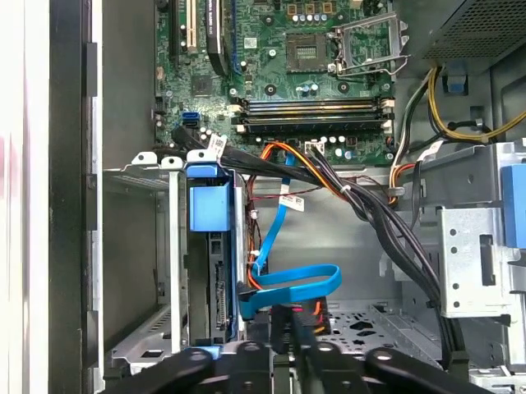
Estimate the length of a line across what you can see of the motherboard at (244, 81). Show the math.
Real size: about 24.3 cm
Edges: (156, 80), (392, 83)
Size in the image = sqrt((392 - 156)^2 + (83 - 80)^2) = 236 px
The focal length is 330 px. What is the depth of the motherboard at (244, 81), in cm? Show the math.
Distance from the camera = focal length * real size / size in the image = 330 * 24.3 / 236 = 34.0 cm
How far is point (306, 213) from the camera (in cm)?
34.6
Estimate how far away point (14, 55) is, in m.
0.364
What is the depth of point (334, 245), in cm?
34.4
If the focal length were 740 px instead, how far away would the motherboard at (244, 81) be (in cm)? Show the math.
Distance from the camera = focal length * real size / size in the image = 740 * 24.3 / 236 = 76.2 cm
